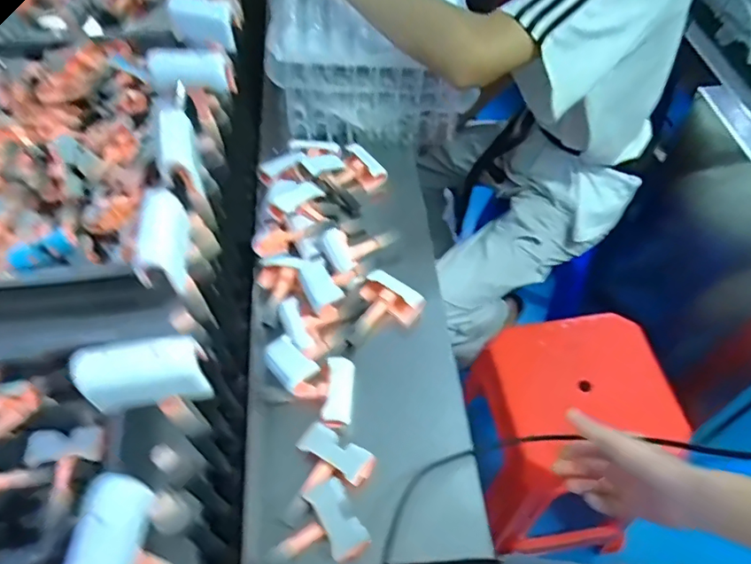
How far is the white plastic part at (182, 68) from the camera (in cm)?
53.1
